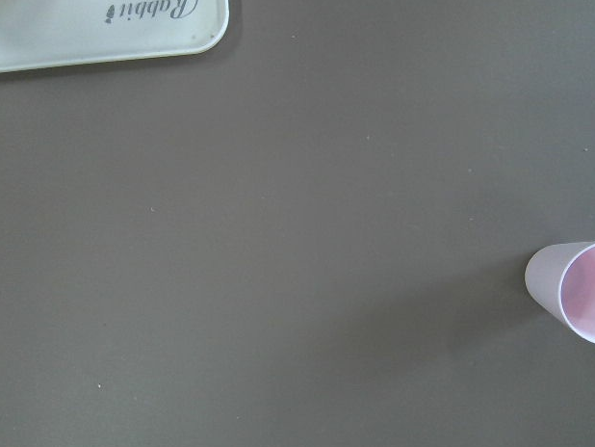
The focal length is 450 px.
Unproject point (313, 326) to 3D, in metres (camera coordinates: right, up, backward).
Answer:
(0.015, -0.096, -0.419)

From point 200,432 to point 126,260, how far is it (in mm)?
181

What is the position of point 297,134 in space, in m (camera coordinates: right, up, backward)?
(0.000, 0.081, -0.408)

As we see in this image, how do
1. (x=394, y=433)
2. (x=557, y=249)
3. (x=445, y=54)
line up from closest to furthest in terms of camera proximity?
(x=557, y=249)
(x=445, y=54)
(x=394, y=433)

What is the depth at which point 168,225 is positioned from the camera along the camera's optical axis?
422 millimetres

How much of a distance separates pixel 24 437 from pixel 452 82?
0.537 m

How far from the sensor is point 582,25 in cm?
38.4

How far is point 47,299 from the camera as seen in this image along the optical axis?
0.436 m

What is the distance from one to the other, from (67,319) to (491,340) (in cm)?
40.2

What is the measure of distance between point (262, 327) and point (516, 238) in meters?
0.245

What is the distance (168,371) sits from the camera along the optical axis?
432 millimetres

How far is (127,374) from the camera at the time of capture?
435mm

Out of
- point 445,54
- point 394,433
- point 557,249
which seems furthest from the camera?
point 394,433

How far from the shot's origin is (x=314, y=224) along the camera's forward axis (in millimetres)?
412

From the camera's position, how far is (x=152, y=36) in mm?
406

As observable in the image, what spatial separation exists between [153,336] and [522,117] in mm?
394

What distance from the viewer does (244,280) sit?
1.380ft

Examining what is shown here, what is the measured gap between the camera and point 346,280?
0.414 metres

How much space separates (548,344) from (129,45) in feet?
1.534

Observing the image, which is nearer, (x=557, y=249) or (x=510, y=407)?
(x=557, y=249)

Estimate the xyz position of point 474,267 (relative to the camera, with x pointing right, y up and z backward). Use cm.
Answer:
(16.0, -4.0, -40.5)

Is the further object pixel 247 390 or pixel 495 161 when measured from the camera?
pixel 247 390
